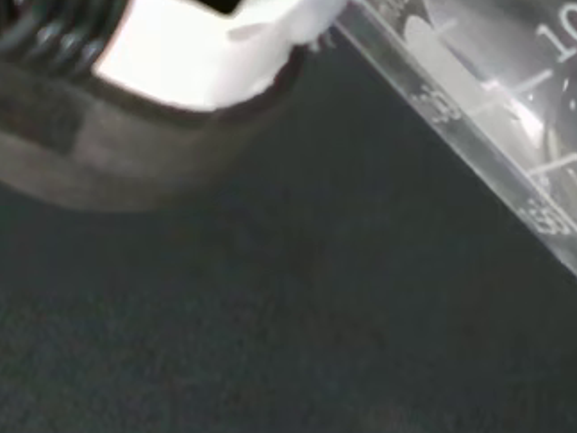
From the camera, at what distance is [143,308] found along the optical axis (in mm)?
255

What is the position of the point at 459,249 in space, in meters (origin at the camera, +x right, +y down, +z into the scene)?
(0.038, 0.007, 0.241)

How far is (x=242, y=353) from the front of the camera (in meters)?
0.25

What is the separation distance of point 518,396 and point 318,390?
0.146 ft

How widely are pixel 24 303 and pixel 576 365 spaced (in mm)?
127

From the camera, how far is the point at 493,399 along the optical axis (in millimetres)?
235

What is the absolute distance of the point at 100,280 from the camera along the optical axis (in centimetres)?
25.8

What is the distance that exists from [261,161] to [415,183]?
3.6cm

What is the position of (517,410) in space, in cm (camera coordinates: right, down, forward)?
(5.0, 4.2, 23.3)

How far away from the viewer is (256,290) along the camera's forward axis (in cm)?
25.0

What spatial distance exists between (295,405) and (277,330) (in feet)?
0.06

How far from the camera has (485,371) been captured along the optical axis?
23.6 centimetres

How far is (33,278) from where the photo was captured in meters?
0.26

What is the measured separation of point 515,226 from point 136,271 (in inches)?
3.45

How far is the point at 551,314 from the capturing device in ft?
0.77

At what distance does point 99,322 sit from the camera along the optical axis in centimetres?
25.6

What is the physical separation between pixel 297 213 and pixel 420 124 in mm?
35

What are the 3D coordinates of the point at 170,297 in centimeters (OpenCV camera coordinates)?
(-2.7, 1.9, 25.4)
